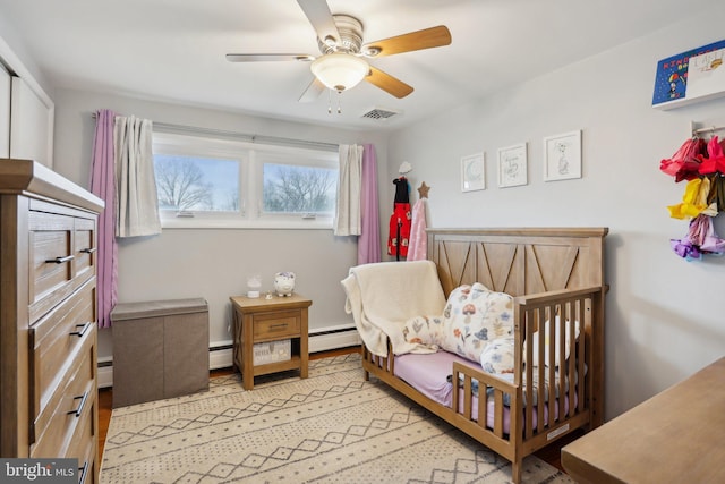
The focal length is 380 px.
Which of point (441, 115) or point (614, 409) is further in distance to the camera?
point (441, 115)

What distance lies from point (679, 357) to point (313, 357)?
2745 millimetres

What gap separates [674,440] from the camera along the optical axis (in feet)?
2.62

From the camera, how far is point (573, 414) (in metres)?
2.06

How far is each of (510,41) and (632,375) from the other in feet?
6.48

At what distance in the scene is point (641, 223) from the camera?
2047 millimetres

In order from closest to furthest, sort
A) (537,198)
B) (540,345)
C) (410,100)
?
(540,345) → (537,198) → (410,100)

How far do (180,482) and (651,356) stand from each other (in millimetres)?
2479

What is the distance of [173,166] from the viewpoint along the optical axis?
321cm

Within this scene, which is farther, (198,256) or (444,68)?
(198,256)

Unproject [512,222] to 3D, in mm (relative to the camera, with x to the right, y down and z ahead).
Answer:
(1089, -140, 2748)

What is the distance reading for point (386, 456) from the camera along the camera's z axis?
200 cm

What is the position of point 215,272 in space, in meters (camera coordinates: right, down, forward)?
(-1.28, 0.27, 3.31)

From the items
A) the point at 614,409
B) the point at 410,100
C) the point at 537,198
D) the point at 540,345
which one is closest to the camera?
the point at 540,345

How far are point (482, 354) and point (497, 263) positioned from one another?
785mm

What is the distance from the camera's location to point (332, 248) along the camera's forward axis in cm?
384

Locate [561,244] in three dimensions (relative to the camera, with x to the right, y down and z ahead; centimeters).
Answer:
(121, 1, 231)

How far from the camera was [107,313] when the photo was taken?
2.80 meters

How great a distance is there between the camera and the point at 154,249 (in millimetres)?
3078

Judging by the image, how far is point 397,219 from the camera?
3.78 meters

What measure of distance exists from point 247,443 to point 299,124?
8.98 ft

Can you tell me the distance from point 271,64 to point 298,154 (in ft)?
4.35

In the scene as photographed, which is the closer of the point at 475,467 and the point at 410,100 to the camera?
the point at 475,467
